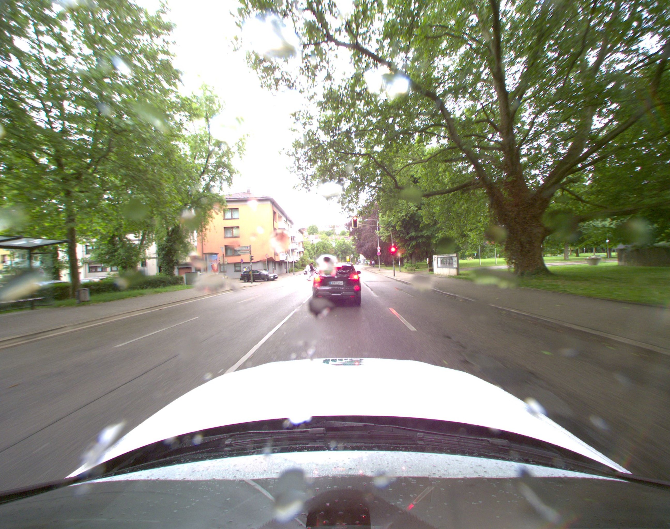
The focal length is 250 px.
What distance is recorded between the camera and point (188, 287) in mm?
18763

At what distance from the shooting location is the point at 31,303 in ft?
33.9

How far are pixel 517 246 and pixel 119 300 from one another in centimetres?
2074

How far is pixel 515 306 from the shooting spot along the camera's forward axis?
7503mm

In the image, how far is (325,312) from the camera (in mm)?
8659

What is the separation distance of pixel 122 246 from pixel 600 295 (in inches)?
1241

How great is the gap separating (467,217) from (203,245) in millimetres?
35511

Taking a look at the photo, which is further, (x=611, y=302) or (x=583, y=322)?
(x=611, y=302)

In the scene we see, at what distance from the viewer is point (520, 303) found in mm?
8042

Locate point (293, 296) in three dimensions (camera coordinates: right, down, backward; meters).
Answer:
(-2.26, 1.63, -12.32)

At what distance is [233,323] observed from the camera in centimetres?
690

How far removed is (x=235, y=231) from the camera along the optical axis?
38310 mm

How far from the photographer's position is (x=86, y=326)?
7.79 m

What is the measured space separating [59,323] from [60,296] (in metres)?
8.33

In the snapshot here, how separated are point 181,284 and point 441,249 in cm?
3122

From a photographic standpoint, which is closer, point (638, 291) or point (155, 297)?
point (638, 291)

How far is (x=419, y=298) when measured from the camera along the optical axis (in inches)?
427

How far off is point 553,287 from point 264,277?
25477mm

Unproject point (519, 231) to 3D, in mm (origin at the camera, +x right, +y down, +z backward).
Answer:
(9474, -1659, -13191)

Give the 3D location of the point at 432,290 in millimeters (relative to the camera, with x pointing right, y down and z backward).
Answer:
(5147, 1477, -13851)

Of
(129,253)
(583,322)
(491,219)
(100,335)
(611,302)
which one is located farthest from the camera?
(129,253)

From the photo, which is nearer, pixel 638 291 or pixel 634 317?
pixel 634 317

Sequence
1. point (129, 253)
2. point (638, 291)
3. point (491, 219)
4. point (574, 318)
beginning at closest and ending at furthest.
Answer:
1. point (574, 318)
2. point (638, 291)
3. point (491, 219)
4. point (129, 253)
